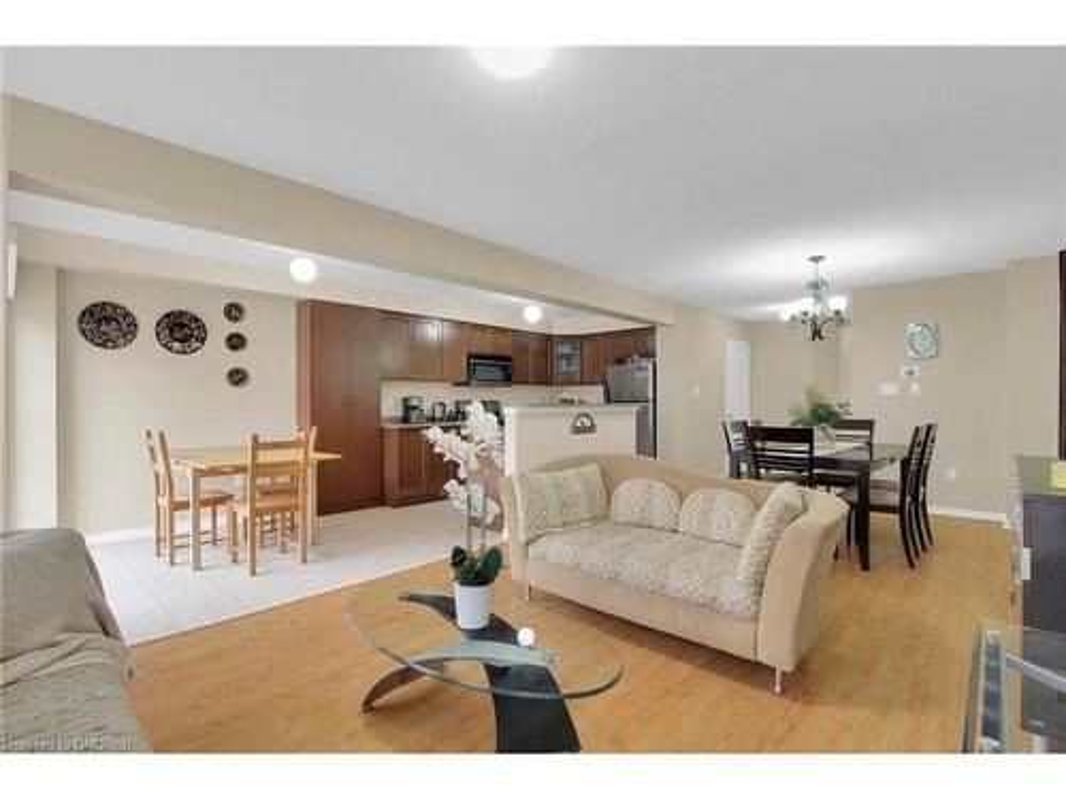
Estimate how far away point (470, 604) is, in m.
1.817
